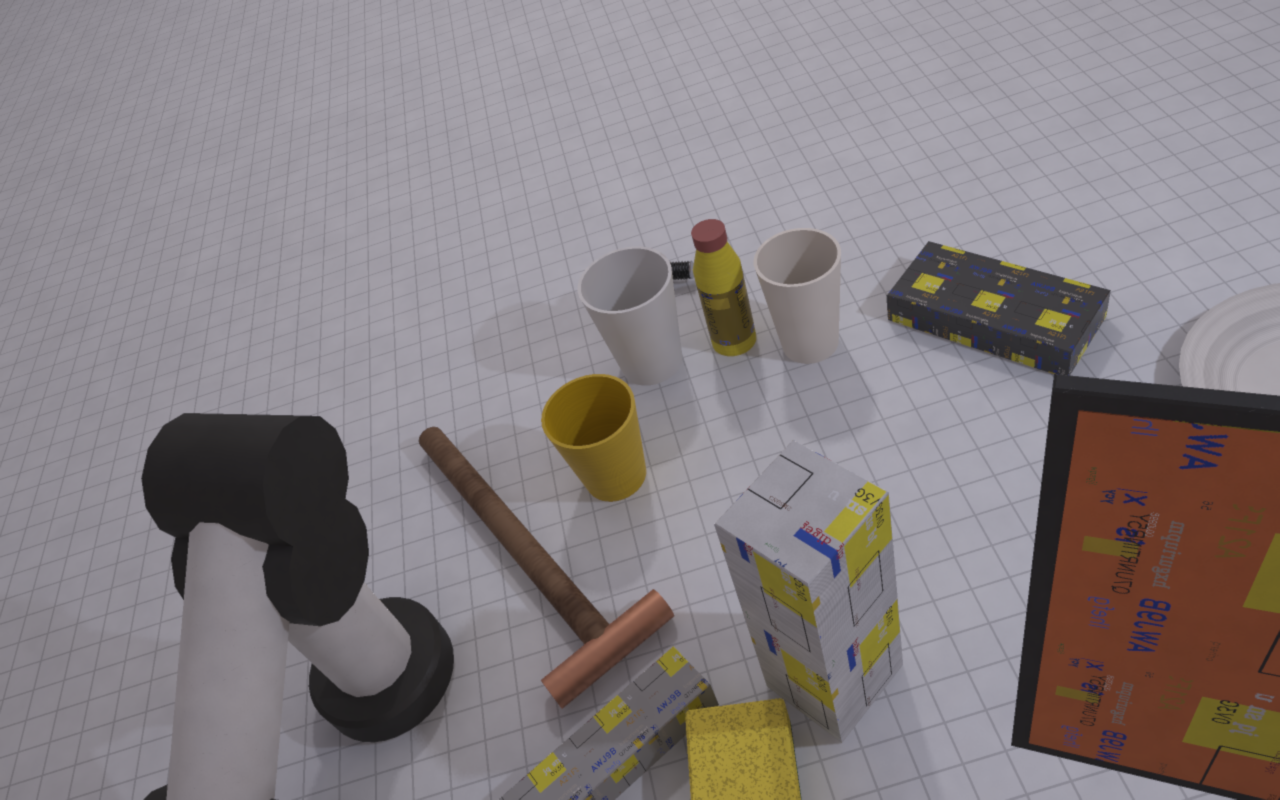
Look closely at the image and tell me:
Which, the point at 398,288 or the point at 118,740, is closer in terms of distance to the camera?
the point at 118,740

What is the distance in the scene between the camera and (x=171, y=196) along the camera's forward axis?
4.593 ft

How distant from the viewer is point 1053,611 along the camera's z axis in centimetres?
42.5

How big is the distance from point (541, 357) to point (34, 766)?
0.57m

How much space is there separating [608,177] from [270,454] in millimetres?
689

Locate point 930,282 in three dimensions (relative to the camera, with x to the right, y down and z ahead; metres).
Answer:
(0.266, -0.107, 0.886)

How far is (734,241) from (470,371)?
313 mm

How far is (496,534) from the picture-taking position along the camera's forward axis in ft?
2.74

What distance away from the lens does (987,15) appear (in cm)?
120.5

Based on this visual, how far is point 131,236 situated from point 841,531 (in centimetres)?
120.1

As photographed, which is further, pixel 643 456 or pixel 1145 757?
pixel 643 456

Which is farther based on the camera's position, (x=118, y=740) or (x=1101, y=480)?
(x=118, y=740)

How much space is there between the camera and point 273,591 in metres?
0.60

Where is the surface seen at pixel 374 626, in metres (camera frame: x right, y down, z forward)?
(-0.195, 0.166, 0.710)

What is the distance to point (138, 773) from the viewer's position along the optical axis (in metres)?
0.79

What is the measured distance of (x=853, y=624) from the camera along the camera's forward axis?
0.58 m

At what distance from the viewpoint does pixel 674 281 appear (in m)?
1.02

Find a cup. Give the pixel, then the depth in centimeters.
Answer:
(642, 326), 86.1 centimeters
